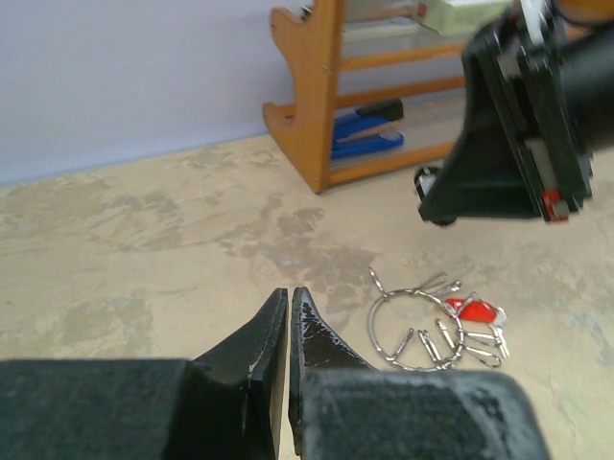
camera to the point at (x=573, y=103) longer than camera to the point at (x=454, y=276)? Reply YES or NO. NO
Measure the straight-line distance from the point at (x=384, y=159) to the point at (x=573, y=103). 32.7 centimetres
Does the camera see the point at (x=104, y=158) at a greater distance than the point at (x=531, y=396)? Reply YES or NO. YES
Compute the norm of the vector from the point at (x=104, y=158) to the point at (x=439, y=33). 46.0 centimetres
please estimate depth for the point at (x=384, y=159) 48.4 centimetres
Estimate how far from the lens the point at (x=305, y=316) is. 10.8 centimetres
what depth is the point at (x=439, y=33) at 43.9 centimetres
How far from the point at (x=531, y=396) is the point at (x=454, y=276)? 12.4 centimetres
